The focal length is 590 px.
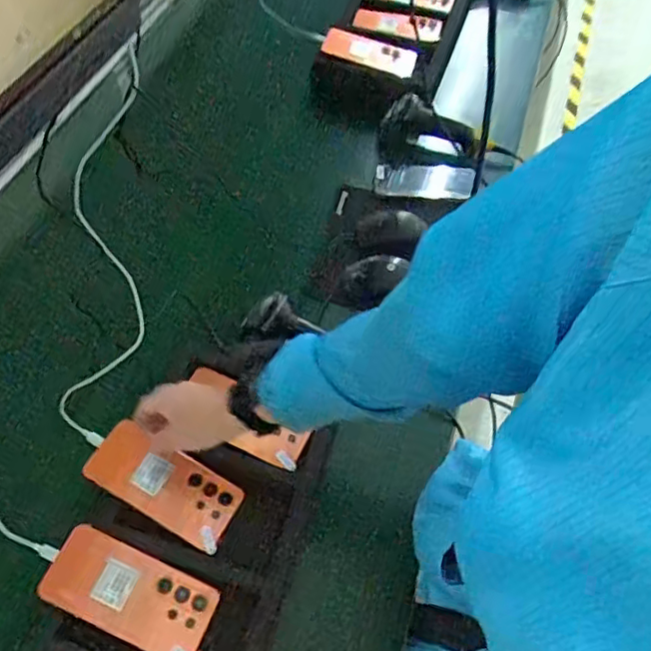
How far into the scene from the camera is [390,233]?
907 mm

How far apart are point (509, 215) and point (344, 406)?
223 millimetres

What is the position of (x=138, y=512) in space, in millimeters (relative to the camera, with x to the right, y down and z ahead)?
(-204, 204, 647)

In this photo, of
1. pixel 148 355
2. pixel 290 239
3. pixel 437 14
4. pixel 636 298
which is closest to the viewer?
pixel 636 298

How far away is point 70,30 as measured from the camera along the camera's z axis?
0.41 m

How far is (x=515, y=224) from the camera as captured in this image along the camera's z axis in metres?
0.36

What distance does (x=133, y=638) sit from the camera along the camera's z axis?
58.6cm

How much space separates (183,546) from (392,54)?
2.918 feet

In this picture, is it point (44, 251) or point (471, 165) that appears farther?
point (471, 165)

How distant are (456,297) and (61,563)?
1.564 feet

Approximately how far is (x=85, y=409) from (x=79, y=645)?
0.878ft

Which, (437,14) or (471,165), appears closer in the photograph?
(471,165)

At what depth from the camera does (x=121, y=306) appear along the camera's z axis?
67.4 cm

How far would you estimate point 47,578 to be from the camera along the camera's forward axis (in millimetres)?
587

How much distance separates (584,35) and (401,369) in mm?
2602

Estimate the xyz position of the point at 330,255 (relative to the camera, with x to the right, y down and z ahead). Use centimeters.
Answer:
(0.8, -10.3, 86.7)

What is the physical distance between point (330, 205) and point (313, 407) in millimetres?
470

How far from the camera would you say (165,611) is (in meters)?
0.60

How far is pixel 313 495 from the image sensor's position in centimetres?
67.6

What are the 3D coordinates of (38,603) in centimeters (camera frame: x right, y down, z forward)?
(-28.4, 27.5, 58.6)

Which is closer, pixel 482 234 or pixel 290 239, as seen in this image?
pixel 482 234

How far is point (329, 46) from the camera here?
1.04 metres

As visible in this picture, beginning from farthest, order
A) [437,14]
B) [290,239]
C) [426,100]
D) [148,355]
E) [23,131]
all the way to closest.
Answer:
1. [437,14]
2. [426,100]
3. [290,239]
4. [148,355]
5. [23,131]
